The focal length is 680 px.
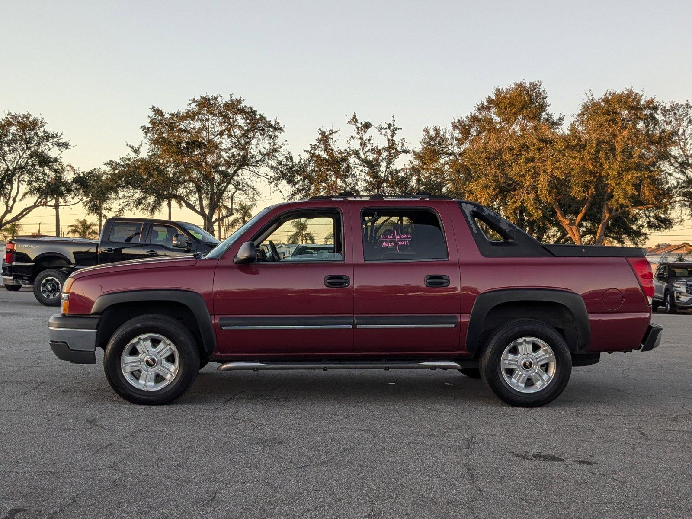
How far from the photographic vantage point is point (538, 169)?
3622cm

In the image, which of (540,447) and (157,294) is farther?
(157,294)

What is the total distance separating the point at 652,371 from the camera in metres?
8.09

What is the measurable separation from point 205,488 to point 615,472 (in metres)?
2.51

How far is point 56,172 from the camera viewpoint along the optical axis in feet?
146

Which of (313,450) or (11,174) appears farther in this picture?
(11,174)

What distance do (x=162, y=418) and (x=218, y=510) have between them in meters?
2.19

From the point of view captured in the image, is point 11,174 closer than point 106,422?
No

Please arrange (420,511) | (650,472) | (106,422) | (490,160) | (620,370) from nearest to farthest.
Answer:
(420,511), (650,472), (106,422), (620,370), (490,160)

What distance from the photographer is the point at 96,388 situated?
6770 mm

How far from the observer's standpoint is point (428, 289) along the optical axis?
19.8 feet

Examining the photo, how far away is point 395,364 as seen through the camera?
19.8 feet

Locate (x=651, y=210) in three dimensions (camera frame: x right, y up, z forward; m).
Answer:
(17.74, 2.83, 39.69)

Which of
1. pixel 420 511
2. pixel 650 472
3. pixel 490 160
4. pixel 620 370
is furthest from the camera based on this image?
pixel 490 160

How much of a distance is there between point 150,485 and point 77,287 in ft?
9.10

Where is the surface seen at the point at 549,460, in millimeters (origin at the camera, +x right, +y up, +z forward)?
(1344, -1327, 4500)

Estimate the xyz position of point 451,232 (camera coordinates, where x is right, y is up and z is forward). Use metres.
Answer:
(0.96, 0.24, 6.23)

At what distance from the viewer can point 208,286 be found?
19.8 ft

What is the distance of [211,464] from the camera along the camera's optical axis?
4352mm

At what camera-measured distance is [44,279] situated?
1573cm

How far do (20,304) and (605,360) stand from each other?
13.1 metres

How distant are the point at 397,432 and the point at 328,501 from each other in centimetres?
155

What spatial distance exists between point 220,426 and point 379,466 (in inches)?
61.2
